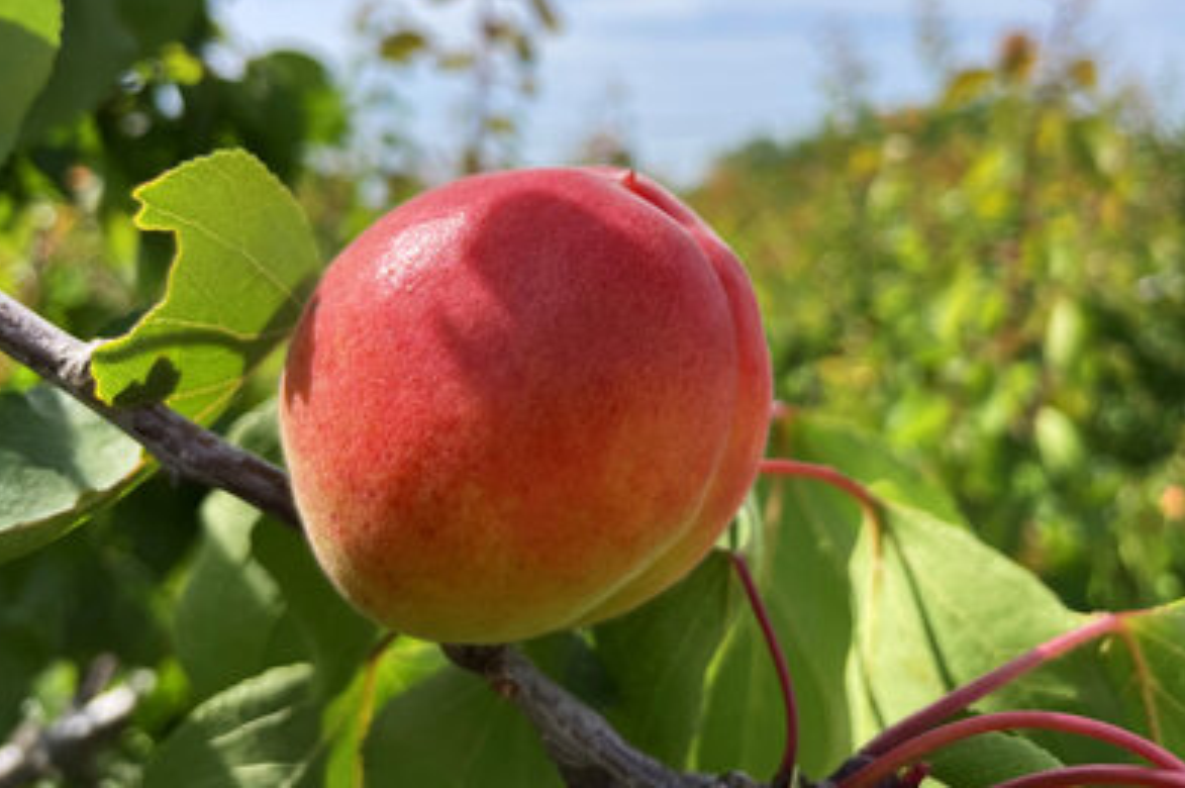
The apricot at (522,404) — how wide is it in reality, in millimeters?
48 millimeters.
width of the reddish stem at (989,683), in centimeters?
0.2 centimeters.
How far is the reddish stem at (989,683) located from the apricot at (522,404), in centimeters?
6.5 centimeters.
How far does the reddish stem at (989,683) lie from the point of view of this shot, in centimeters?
23.0 centimeters.
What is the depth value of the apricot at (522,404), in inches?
7.8 inches.
